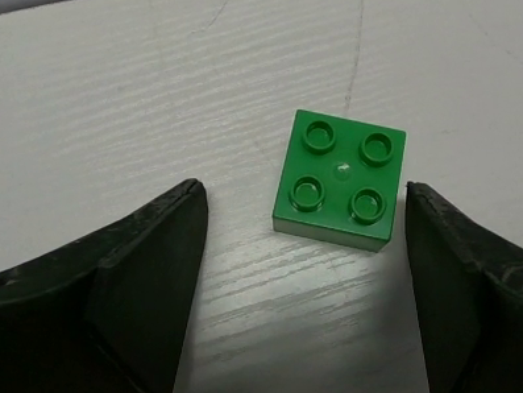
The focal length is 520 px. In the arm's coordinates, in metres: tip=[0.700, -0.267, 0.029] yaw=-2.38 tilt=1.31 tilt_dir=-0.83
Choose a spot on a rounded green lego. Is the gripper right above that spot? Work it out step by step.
Rounded green lego: at (366, 206)
Going straight down, the gripper lands at: (304, 193)
Offset right in the image ~ 0.016 m
Offset up in the image ~ -0.007 m
Image right, in the arm's axes = (cos(yaw), sin(yaw)) = (cos(-2.38), sin(-2.38)) = (-0.724, -0.690)
Image up, in the arm's axes = (-sin(yaw), cos(yaw)) = (0.690, -0.724)
Move = offset right * image right + offset up * image up = 0.016 * (-0.724, -0.690) + (-0.007) * (0.690, -0.724) = (-0.016, -0.006) m
Target = tip + move = (0.700, -0.267) + (-0.016, -0.006) = (0.684, -0.273) m
Length of the move = sqrt((-0.016)**2 + (-0.006)**2) = 0.017 m
Lined up (within 0.02 m)? 0.017 < 0.02, so yes
